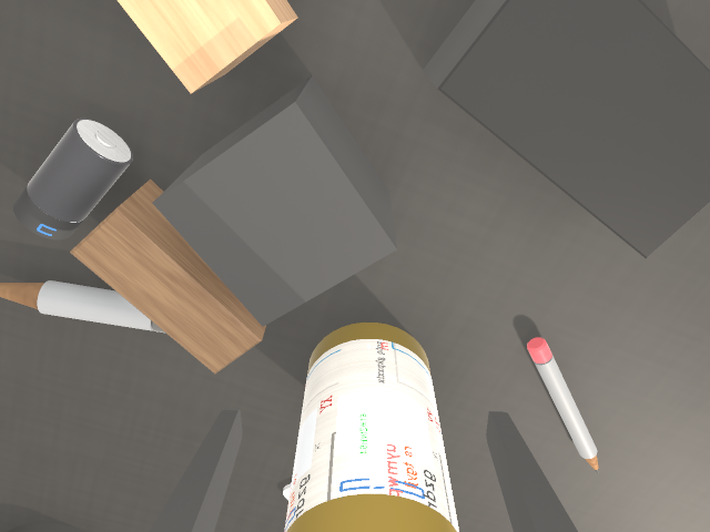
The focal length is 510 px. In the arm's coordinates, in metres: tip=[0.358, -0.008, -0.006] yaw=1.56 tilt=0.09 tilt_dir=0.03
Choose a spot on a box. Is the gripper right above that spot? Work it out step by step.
Box: at (589, 105)
Going straight down, the gripper lands at: (363, 239)
Gap right in the picture ~ 0.075 m
Gap up in the picture ~ 0.044 m
Picture right, in the arm's axes = (cos(yaw), sin(yaw)) = (cos(1.56), sin(1.56)) = (0.011, 1.000)
Picture up, in the arm's axes = (-sin(yaw), cos(yaw)) = (-1.000, 0.011)
Move = gap right * picture right + gap up * picture up = 0.075 * (0.011, 1.000) + 0.044 * (-1.000, 0.011) = (-0.043, 0.075) m
New position = tip + move = (0.358, -0.008) + (-0.043, 0.075) = (0.315, 0.067) m
Distance to move = sqrt((-0.043)**2 + 0.075**2) = 0.086 m
Lined up (within 0.02 m)? 0.086 >= 0.02, so no
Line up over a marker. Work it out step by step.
Marker: at (78, 303)
Going straight down, the gripper lands at: (363, 239)
Gap right in the picture ~ -0.138 m
Gap up in the picture ~ -0.055 m
Picture right, in the arm's axes = (cos(yaw), sin(yaw)) = (cos(1.56), sin(1.56)) = (0.011, 1.000)
Picture up, in the arm's axes = (-sin(yaw), cos(yaw)) = (-1.000, 0.011)
Move = gap right * picture right + gap up * picture up = -0.138 * (0.011, 1.000) + (-0.055) * (-1.000, 0.011) = (0.053, -0.139) m
New position = tip + move = (0.358, -0.008) + (0.053, -0.139) = (0.411, -0.147) m
Distance to move = sqrt(0.053**2 + (-0.139)**2) = 0.149 m
Already lined up (within 0.02 m)? 0.149 >= 0.02, so no
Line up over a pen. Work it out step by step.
Pen: at (563, 400)
Going straight down, the gripper lands at: (363, 239)
Gap right in the picture ~ 0.109 m
Gap up in the picture ~ -0.121 m
Picture right, in the arm's axes = (cos(yaw), sin(yaw)) = (cos(1.56), sin(1.56)) = (0.011, 1.000)
Picture up, in the arm's axes = (-sin(yaw), cos(yaw)) = (-1.000, 0.011)
Move = gap right * picture right + gap up * picture up = 0.109 * (0.011, 1.000) + (-0.121) * (-1.000, 0.011) = (0.122, 0.108) m
New position = tip + move = (0.358, -0.008) + (0.122, 0.108) = (0.480, 0.100) m
Distance to move = sqrt(0.122**2 + 0.108**2) = 0.163 m
Already lined up (within 0.02 m)? 0.163 >= 0.02, so no
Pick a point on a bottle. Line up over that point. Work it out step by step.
Bottle: at (369, 439)
Going straight down, the gripper lands at: (363, 239)
Gap right in the picture ~ 0.003 m
Gap up in the picture ~ -0.076 m
Picture right, in the arm's axes = (cos(yaw), sin(yaw)) = (cos(1.56), sin(1.56)) = (0.011, 1.000)
Picture up, in the arm's axes = (-sin(yaw), cos(yaw)) = (-1.000, 0.011)
Move = gap right * picture right + gap up * picture up = 0.003 * (0.011, 1.000) + (-0.076) * (-1.000, 0.011) = (0.076, 0.002) m
New position = tip + move = (0.358, -0.008) + (0.076, 0.002) = (0.434, -0.006) m
Distance to move = sqrt(0.076**2 + 0.002**2) = 0.076 m
Already lined up (within 0.02 m)? 0.076 >= 0.02, so no
